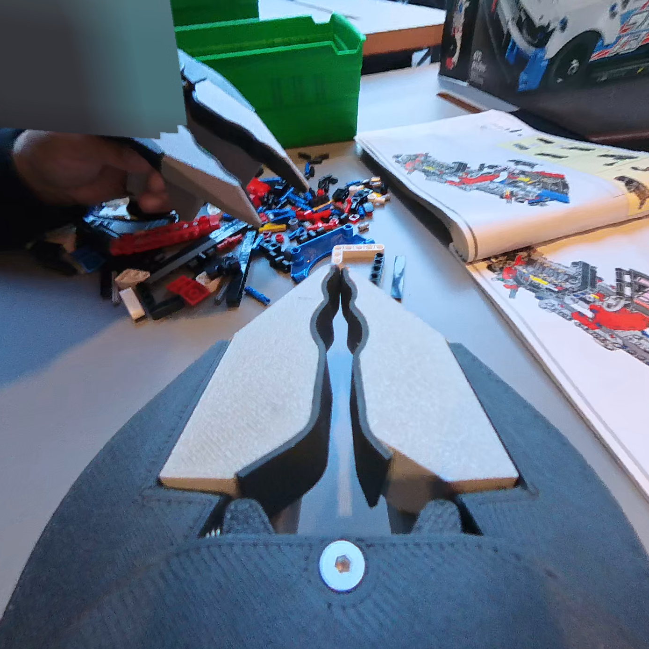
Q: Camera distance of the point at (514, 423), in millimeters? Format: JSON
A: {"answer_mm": 74}
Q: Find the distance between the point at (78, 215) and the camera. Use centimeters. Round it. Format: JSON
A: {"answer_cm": 34}
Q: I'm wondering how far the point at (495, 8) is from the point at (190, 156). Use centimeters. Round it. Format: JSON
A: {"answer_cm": 49}
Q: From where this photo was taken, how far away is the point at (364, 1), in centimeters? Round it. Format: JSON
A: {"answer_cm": 93}
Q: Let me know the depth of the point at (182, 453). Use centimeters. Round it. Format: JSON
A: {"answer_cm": 7}
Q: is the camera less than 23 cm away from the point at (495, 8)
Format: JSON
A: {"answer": false}
